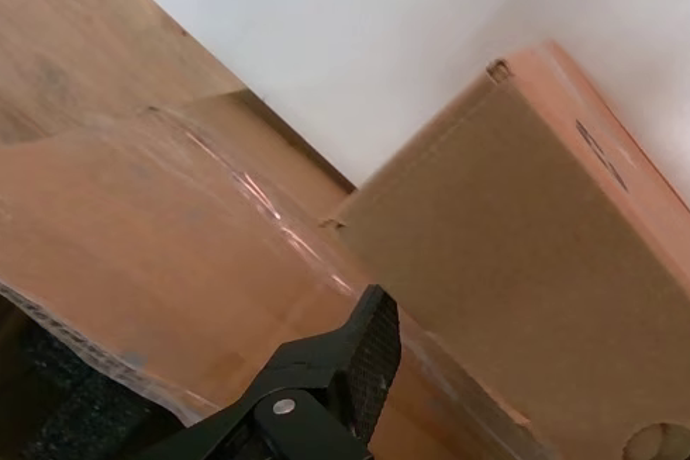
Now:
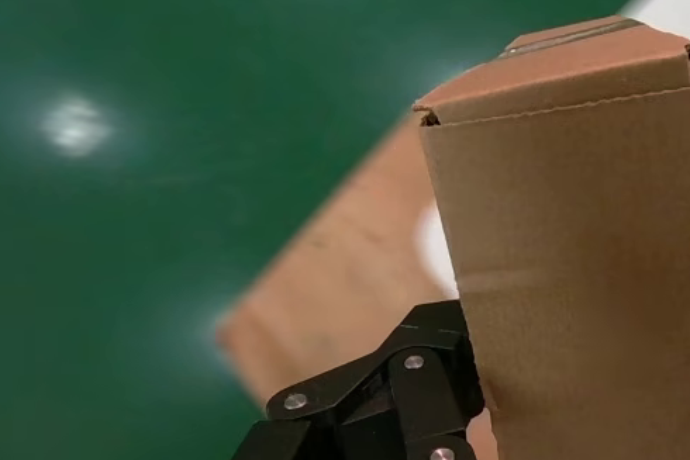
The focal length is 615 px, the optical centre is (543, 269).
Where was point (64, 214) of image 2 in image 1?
out of view
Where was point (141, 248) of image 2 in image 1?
out of view
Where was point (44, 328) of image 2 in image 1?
out of view
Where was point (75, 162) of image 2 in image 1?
out of view
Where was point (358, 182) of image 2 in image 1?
out of view
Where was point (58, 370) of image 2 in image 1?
out of view
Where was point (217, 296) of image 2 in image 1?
out of view
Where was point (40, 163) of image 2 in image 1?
out of view
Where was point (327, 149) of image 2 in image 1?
out of view
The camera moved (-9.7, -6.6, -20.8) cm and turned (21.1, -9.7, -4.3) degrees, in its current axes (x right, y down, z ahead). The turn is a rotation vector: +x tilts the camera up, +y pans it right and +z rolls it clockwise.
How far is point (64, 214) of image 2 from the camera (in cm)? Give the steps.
Same point in image 1: out of view, so can't triangulate
Depth by eye ~ 65.0 cm
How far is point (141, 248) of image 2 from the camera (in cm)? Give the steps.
Same point in image 1: out of view, so can't triangulate
Depth by eye ~ 64.2 cm
